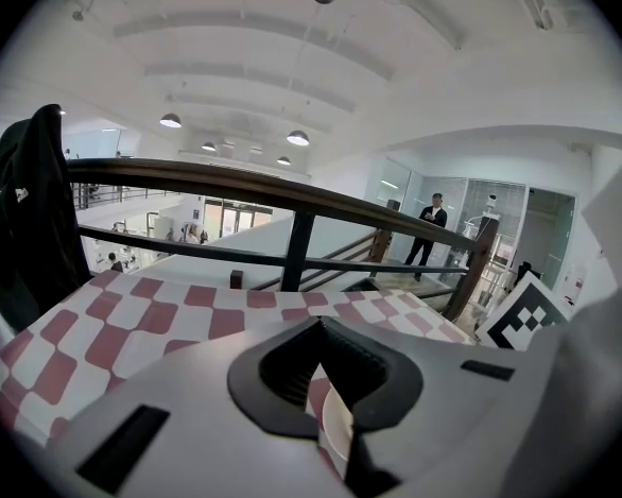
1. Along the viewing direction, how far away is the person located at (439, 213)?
191.9 centimeters
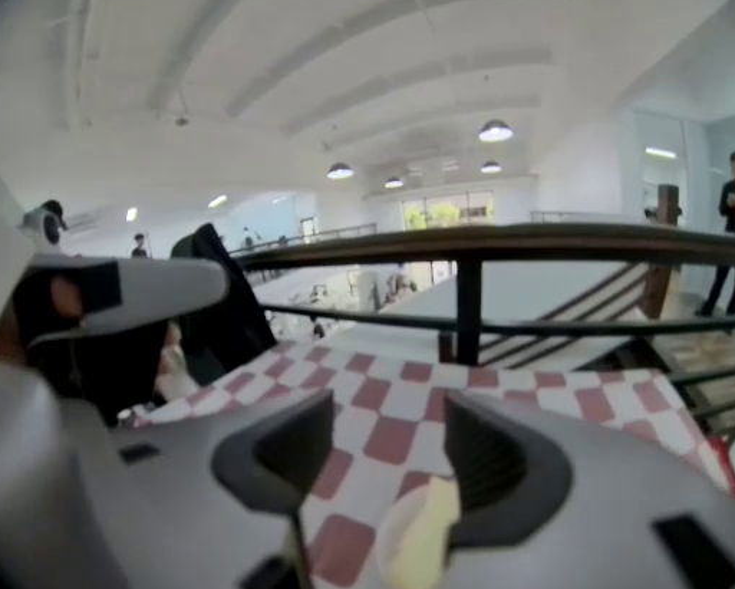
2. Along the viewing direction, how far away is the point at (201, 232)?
51.6 centimeters
